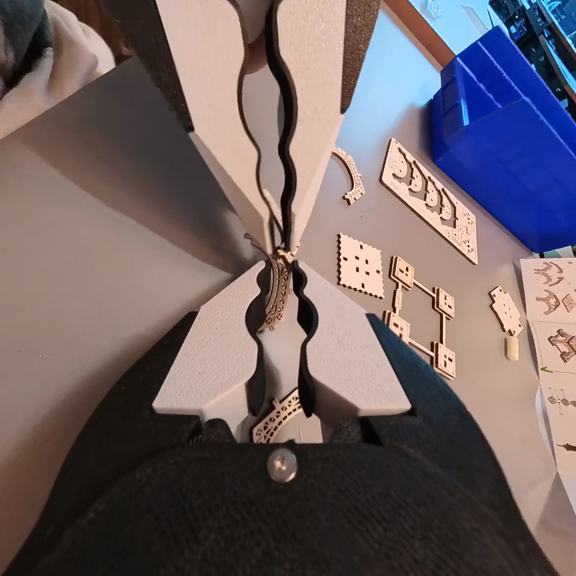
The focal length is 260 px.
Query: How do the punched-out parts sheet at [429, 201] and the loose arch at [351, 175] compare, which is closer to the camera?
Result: the loose arch
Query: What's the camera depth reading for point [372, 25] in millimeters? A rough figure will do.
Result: 93mm
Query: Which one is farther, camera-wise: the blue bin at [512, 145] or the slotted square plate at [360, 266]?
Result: the blue bin
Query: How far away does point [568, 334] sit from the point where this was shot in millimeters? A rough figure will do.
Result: 316mm
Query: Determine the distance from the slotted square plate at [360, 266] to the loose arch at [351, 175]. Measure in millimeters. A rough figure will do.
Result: 98mm
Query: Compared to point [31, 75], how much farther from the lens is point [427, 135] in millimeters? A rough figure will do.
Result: 222mm
